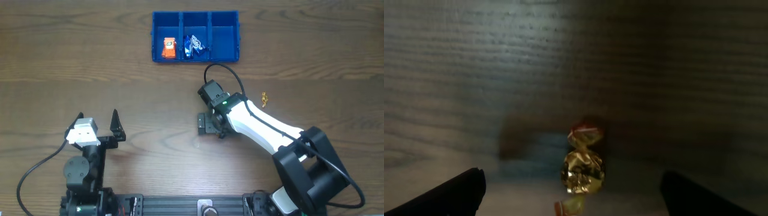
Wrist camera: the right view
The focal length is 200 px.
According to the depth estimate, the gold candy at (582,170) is 4 inches from the camera.
